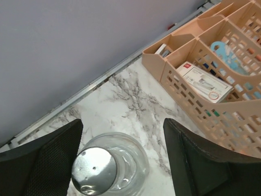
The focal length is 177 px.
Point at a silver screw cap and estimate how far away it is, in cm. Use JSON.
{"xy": [111, 167], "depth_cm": 12.3}
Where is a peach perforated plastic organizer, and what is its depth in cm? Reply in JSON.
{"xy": [242, 102], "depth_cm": 21.8}
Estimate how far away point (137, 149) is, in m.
0.214
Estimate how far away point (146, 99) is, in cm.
38.8
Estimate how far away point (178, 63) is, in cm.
38.4
